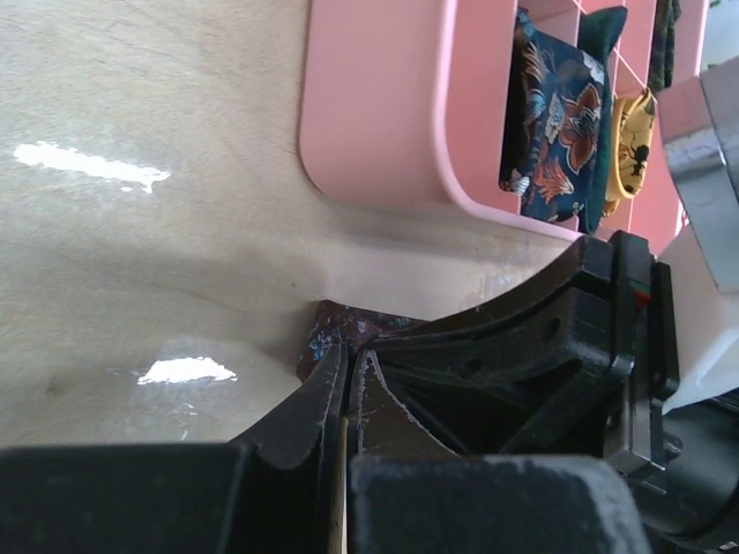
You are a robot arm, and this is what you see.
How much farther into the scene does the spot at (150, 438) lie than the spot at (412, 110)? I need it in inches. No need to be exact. Roughly 1 inch.
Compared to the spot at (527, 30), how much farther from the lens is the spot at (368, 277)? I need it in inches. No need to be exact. Roughly 2 inches.
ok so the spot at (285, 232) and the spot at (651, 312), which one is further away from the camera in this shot The spot at (285, 232).
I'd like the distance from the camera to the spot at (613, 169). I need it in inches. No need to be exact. Roughly 10 inches.
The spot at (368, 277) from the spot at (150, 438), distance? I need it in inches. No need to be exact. Roughly 5 inches.
